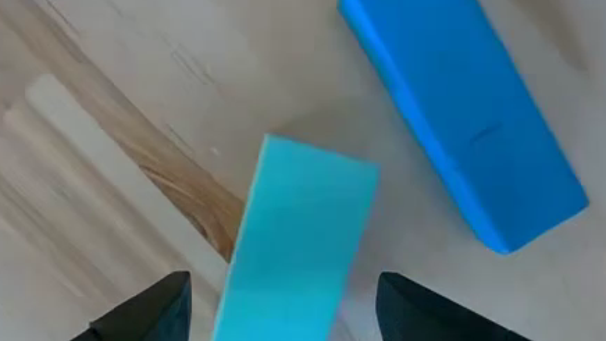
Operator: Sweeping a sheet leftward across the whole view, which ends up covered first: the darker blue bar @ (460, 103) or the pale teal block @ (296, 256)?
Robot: The darker blue bar.
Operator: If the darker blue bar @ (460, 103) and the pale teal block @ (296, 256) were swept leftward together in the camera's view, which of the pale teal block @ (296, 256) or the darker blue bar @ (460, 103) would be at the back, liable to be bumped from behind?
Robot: The darker blue bar.
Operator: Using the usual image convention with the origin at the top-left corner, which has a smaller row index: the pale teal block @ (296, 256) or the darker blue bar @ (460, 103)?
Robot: The darker blue bar.
